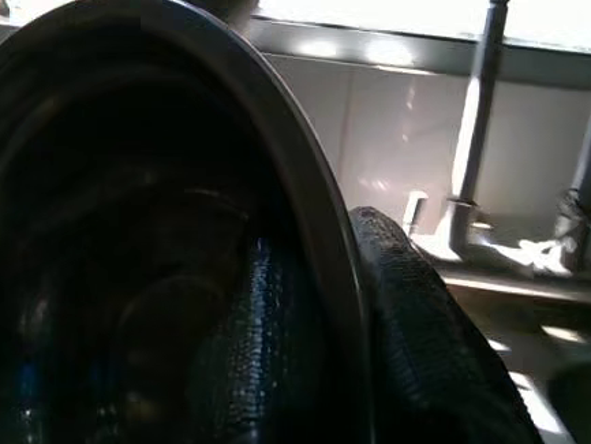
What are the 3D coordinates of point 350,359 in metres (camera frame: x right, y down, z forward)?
(0.006, 0.016, 0.065)

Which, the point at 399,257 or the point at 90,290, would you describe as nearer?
the point at 399,257

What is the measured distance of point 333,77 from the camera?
47.3 centimetres

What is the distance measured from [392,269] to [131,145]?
0.081 meters

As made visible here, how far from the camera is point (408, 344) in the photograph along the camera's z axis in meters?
0.063

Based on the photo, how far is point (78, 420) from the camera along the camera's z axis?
139 millimetres

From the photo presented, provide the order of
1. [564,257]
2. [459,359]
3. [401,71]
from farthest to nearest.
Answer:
[401,71] → [564,257] → [459,359]

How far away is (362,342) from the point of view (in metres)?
0.065

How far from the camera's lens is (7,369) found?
0.462 ft

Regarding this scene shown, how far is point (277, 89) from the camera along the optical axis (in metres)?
0.072

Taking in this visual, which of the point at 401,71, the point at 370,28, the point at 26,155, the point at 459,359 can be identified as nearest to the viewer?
the point at 459,359

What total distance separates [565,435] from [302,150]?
12.93 inches

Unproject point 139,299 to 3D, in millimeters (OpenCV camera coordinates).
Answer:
(-39, 19, 141)

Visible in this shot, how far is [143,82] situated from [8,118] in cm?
3.8

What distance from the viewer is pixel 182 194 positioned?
0.133 m

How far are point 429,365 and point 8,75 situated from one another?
10.6 cm

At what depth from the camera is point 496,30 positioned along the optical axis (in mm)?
365

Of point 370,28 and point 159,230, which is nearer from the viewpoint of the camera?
point 159,230

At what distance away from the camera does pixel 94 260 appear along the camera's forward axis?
143mm

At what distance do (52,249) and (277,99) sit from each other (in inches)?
3.79

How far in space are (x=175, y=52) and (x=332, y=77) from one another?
396mm

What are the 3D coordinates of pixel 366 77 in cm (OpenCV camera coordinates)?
(6.1, -12.5, 47.2)

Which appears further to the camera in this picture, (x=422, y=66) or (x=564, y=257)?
(x=422, y=66)
